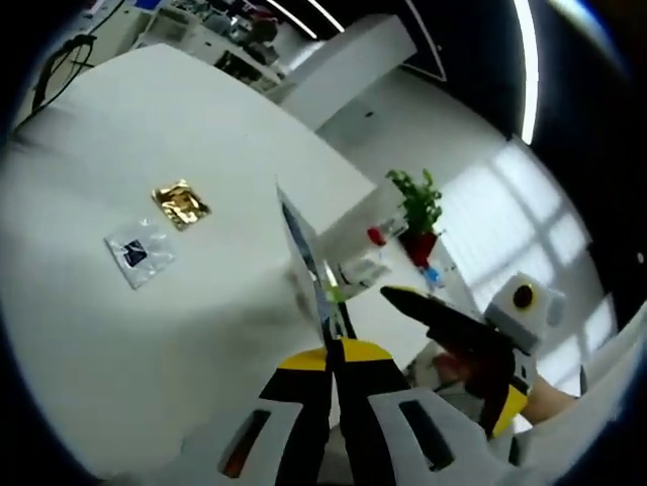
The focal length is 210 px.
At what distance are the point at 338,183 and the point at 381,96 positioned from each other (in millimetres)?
3337

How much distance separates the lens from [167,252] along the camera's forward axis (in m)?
0.174

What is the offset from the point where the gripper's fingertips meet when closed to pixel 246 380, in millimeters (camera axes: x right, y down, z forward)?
(-75, 81, 38)

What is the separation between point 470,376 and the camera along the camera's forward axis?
0.517 feet

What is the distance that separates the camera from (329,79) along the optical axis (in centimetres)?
221.8

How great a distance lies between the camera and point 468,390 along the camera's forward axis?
0.510 feet

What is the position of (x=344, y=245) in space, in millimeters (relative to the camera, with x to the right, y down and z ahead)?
(21, 5, 272)

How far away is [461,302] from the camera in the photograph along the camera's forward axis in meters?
1.989

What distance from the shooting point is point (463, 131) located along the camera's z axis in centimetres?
219.9

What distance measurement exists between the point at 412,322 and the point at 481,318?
17.51 inches

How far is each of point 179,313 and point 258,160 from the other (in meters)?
0.375

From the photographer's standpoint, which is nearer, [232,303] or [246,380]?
[246,380]

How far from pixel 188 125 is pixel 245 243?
0.277 meters

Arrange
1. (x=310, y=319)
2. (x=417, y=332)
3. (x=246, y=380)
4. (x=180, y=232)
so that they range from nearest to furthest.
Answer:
(x=246, y=380)
(x=180, y=232)
(x=310, y=319)
(x=417, y=332)

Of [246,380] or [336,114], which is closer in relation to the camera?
[246,380]

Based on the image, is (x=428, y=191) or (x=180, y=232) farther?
(x=428, y=191)

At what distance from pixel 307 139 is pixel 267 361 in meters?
0.947

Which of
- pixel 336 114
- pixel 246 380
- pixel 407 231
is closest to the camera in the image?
pixel 246 380

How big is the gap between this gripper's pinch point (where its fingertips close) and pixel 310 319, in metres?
0.171

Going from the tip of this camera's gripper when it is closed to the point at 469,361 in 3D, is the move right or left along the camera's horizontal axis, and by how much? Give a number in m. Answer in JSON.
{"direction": "right", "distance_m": 0.152}

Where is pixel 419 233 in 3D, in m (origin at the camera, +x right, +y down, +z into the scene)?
(0.483, -0.044, 1.064)

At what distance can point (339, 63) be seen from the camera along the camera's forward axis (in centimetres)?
203.4

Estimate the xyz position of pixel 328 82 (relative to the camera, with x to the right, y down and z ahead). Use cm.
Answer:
(0.4, -208.4, 225.3)

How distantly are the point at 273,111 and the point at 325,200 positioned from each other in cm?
54.1

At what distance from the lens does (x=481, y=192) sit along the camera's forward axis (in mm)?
2018

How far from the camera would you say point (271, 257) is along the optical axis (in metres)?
0.299

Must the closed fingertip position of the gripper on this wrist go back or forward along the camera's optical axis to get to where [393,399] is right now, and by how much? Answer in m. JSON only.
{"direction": "back", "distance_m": 0.074}
